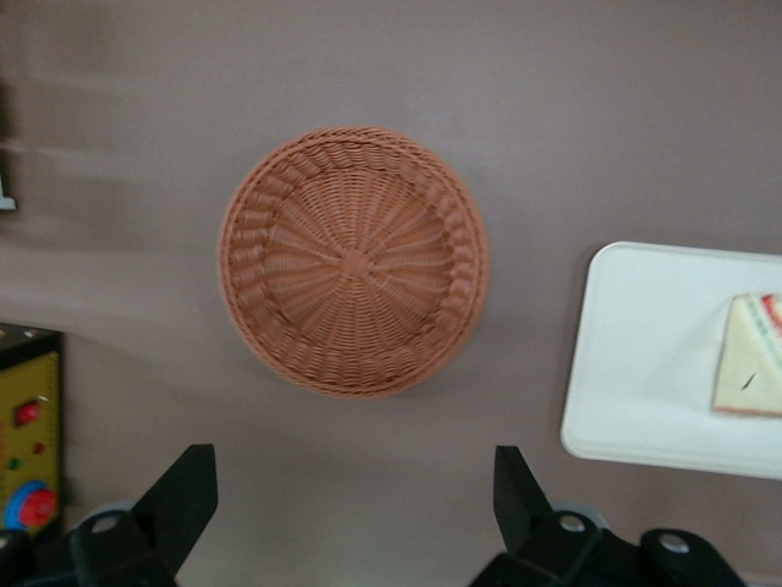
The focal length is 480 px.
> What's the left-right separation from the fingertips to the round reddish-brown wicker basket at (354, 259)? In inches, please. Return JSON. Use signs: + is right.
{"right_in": -1.2}
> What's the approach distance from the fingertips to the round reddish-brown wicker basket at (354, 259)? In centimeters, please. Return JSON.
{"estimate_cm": 39.6}
